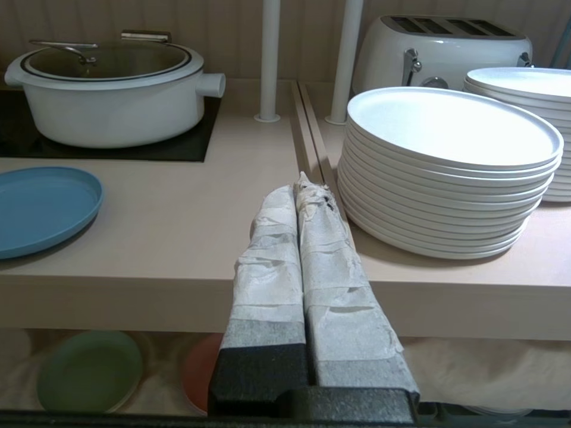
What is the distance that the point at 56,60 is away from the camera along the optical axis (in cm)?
69.4

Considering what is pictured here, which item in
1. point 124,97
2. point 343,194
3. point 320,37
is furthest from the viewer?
point 320,37

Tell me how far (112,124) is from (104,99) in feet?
0.135

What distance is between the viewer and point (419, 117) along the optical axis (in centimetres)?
46.6

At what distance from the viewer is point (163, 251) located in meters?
0.424

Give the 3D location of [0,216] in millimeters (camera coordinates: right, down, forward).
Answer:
(-355, 3, 455)

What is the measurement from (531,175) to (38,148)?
2.280ft

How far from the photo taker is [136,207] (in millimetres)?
493

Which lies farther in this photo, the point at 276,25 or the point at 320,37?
the point at 320,37

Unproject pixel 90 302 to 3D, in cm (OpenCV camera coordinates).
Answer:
(-21.2, 9.6, 40.2)

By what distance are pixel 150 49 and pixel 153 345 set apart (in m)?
0.618

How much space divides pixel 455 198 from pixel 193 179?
0.351 metres

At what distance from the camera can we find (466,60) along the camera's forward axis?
68.9 cm

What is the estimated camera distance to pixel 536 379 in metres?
0.691

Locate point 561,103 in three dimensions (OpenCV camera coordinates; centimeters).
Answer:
(34.3, -13.8, 49.1)

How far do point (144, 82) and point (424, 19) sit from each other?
59.1cm

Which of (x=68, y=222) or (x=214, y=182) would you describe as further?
(x=214, y=182)

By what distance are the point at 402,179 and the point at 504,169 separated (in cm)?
9.2

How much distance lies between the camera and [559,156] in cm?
40.7

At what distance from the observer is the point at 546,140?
0.434 m

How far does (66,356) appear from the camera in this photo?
29.52 inches

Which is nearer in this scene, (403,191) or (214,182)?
(403,191)

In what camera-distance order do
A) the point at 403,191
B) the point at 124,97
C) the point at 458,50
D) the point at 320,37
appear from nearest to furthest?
the point at 403,191, the point at 124,97, the point at 458,50, the point at 320,37
